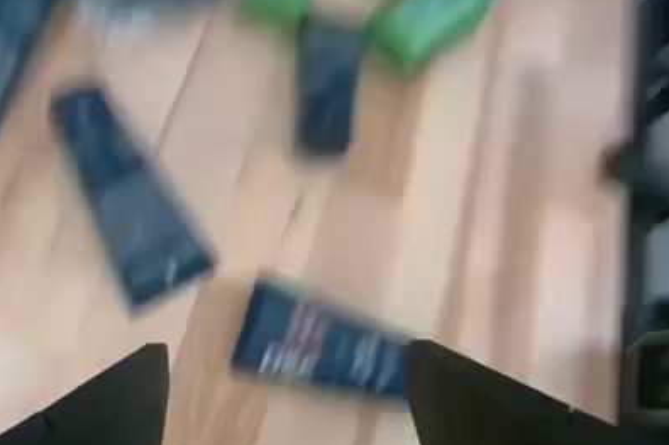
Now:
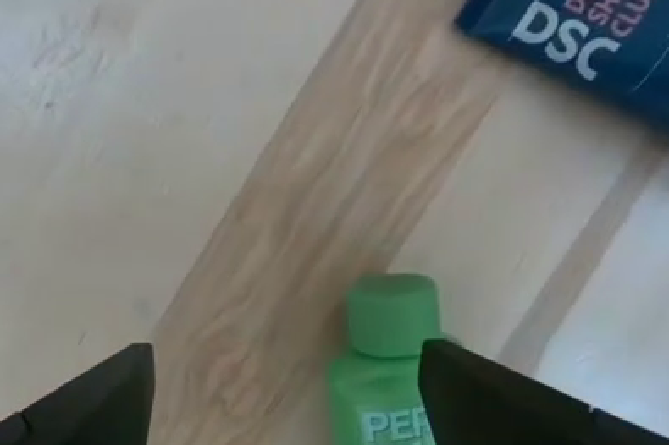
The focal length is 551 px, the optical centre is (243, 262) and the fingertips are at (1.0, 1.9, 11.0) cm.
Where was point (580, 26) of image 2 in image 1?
[296, 349]
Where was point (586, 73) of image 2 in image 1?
[308, 373]
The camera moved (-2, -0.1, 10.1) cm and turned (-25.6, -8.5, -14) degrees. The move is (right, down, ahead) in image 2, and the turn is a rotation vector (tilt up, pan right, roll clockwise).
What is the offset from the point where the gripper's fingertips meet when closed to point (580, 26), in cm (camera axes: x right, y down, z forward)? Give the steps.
In image 1: (296, 349)
Lens distortion: small
Corrected for the turn = (296, 349) rotated by (25.6, 8.5, 14) degrees = (391, 120)
Parallax in x = 391 - 580 = -189 px
Pixels from centre = 391 - 243 = 148 px
Depth = (focal length * move right - pixels from centre * move ahead) / parallax = (551 * (-2) - 148 * 10.1) / (-189) = (-1102 - 1494.8) / (-189) = -2596.8 / (-189) = 13.7 cm
Right of the camera ~ 8.5 cm
Down from the camera ~ -6.0 cm
From the fingertips = (right, down, depth) - fingertips = (8.5, -6.0, 13.7) - (1.0, 1.9, 11.0) = (7.5, -7.9, 2.7) cm
If I closed now, would that point be between the fingertips? no
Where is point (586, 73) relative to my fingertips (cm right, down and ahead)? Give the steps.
In image 1: (308, 373)
Lens distortion: small
Corrected for the turn = (308, 373) rotated by (25.6, 8.5, 14) degrees = (395, 148)
Parallax in x = 395 - 586 = -191 px
Pixels from centre = 395 - 243 = 152 px
Depth = (focal length * move right - pixels from centre * move ahead) / parallax = (551 * (-2) - 152 * 10.1) / (-191) = (-1102 - 1535.2) / (-191) = -2637.2 / (-191) = 13.8 cm
Right of the camera = (x - centre x) * depth / focal length = (586 - 243) * 13.8 / 551 = 8.6 cm
Down from the camera = (y - centre y) * depth / focal length = (73 - 262) * 13.8 / 551 = -4.7 cm
From the fingertips = (right, down, depth) - fingertips = (8.6, -4.7, 13.8) - (1.0, 1.9, 11.0) = (7.6, -6.6, 2.8) cm
If I closed now, would that point be between the fingertips? no
